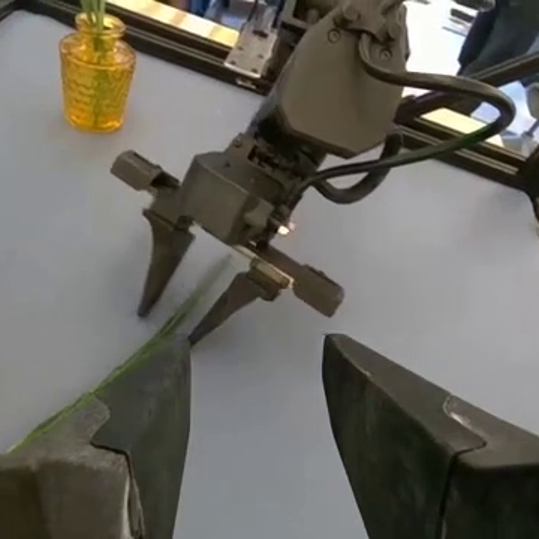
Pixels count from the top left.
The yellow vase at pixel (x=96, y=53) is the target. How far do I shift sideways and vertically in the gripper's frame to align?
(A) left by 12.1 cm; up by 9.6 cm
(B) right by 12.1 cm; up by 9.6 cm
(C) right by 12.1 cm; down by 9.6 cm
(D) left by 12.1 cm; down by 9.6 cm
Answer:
(A) left by 12.1 cm; up by 9.6 cm
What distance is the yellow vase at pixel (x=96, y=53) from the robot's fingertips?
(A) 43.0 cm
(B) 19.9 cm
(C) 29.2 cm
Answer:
(A) 43.0 cm
